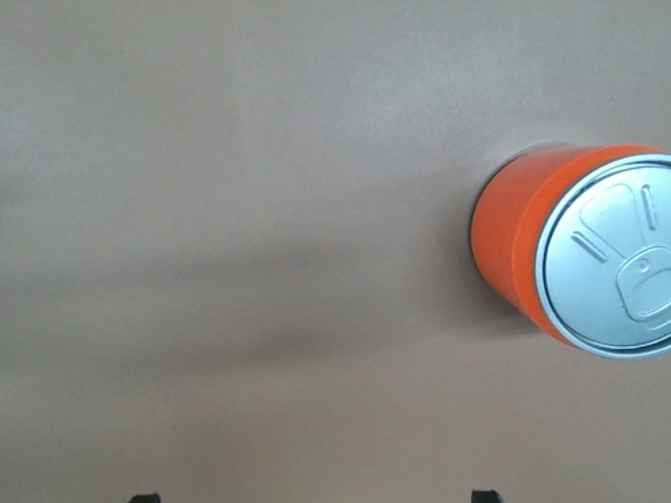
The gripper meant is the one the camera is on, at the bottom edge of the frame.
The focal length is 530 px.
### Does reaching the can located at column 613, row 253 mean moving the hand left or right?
Right.

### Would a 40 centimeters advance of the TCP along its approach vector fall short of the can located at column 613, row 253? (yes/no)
No.

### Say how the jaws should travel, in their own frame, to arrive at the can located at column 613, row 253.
Right 21.9 centimeters, then up 7.4 centimeters, then forward 25.5 centimeters.

